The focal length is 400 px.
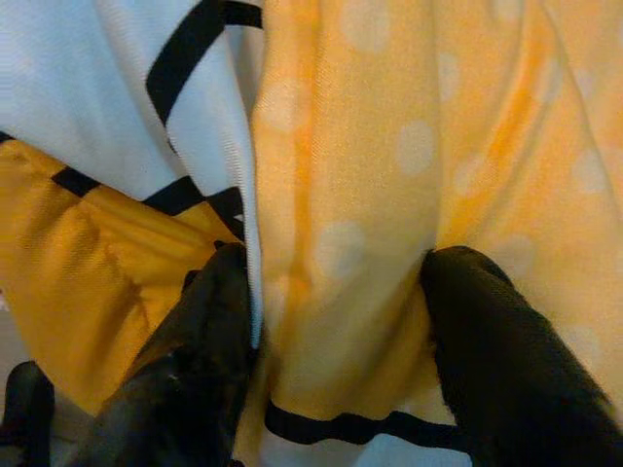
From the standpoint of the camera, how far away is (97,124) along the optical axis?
7.9cm

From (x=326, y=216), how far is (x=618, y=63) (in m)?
0.101

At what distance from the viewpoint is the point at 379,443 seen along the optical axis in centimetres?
10.0

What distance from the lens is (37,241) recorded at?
96 mm

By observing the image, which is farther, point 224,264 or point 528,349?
point 224,264

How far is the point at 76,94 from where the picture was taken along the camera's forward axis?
0.076 metres

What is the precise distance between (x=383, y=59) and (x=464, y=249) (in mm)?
45

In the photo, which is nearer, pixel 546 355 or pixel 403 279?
pixel 546 355

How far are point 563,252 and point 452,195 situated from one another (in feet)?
0.110

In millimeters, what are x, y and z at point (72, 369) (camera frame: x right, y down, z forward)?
(-67, 39, 111)

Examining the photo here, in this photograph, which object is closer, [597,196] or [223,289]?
[223,289]

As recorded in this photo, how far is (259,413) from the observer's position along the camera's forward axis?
0.089 metres

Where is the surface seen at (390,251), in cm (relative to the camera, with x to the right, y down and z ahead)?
(1.7, 0.4, 8.3)

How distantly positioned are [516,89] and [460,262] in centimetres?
4.5

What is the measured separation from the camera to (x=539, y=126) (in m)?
0.094

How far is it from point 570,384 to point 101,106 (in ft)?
0.310

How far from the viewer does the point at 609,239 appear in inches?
3.87

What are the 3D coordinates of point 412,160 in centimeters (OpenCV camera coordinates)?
(2.1, -1.5, 8.0)

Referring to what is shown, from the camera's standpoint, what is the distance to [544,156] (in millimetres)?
96

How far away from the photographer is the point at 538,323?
0.066 meters
